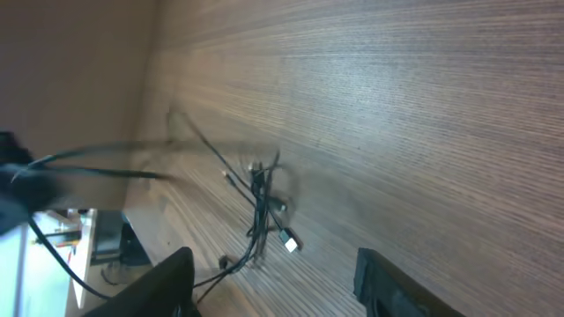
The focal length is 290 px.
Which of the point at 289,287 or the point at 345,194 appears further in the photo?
the point at 289,287

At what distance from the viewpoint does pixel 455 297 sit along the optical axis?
0.708ft

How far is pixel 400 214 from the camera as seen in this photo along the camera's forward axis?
252 mm

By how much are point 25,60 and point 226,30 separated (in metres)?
0.548

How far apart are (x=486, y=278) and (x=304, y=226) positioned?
17.8cm

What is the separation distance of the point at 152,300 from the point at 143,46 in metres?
0.915

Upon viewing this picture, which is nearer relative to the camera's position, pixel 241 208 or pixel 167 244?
pixel 241 208

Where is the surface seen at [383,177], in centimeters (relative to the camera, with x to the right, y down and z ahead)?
(9.8, 1.8, 26.6)

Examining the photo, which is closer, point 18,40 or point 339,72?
point 339,72

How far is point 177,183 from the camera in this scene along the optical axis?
61.2 centimetres

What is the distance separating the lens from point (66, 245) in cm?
194.7

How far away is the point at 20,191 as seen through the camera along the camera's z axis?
182 millimetres

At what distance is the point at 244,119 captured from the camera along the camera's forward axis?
440 mm

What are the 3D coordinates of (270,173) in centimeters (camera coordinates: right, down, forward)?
(-1.2, 2.2, 38.7)

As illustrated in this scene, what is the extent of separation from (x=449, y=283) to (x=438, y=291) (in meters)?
0.012

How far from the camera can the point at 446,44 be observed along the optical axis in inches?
9.17

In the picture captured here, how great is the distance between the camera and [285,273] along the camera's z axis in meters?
0.352

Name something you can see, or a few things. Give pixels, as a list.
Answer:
- cables (260, 202)
